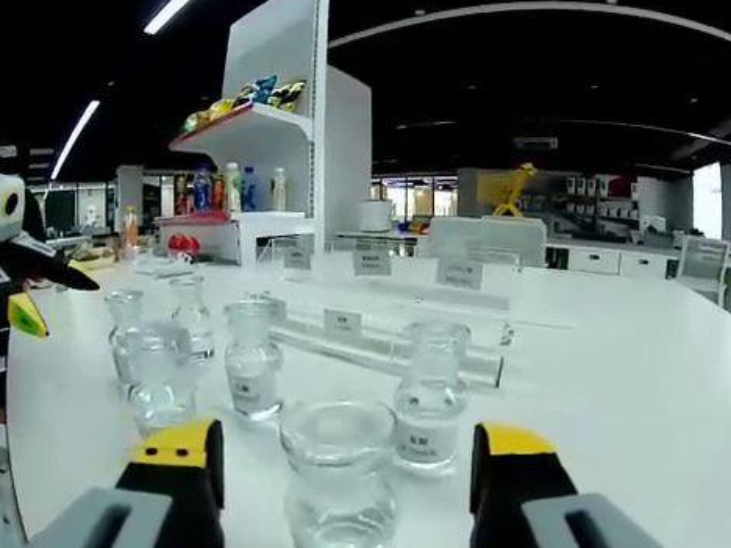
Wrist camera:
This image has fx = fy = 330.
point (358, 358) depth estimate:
0.352 m
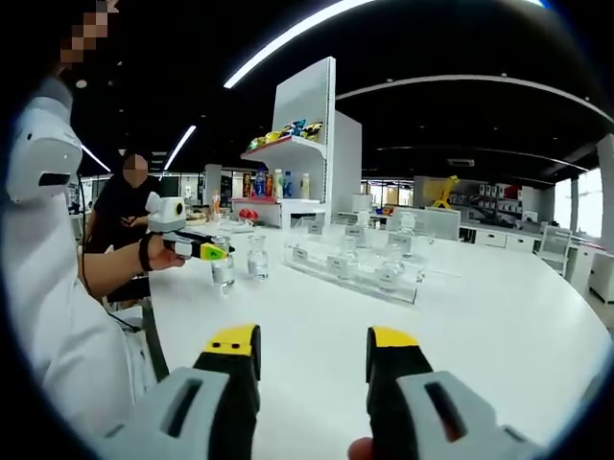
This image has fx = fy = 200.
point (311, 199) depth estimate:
1.267 m
